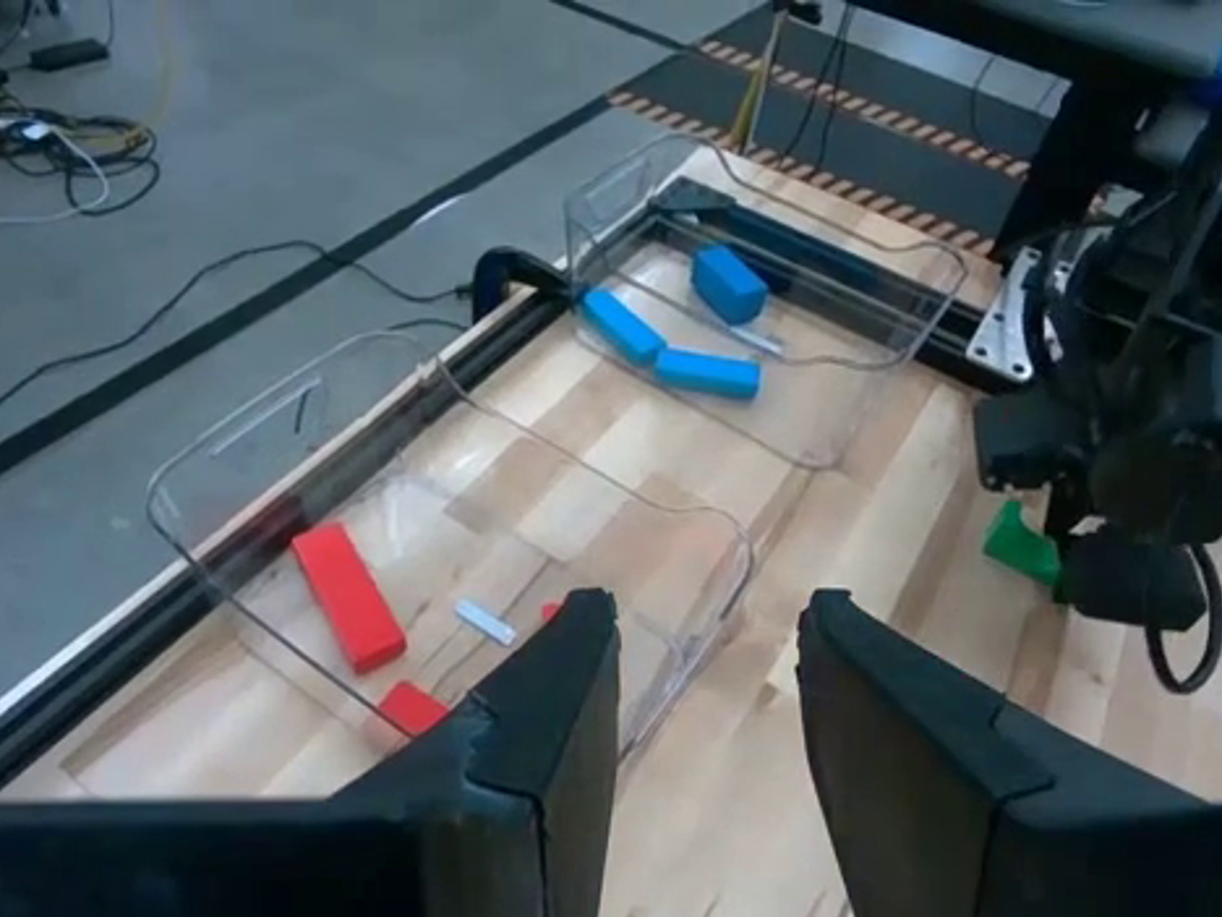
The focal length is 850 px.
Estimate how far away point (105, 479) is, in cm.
154.4
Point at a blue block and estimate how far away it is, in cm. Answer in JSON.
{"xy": [727, 286], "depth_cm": 66.0}
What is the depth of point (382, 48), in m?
2.79
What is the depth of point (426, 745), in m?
0.07
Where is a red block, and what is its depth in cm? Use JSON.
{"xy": [332, 565], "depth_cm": 46.9}
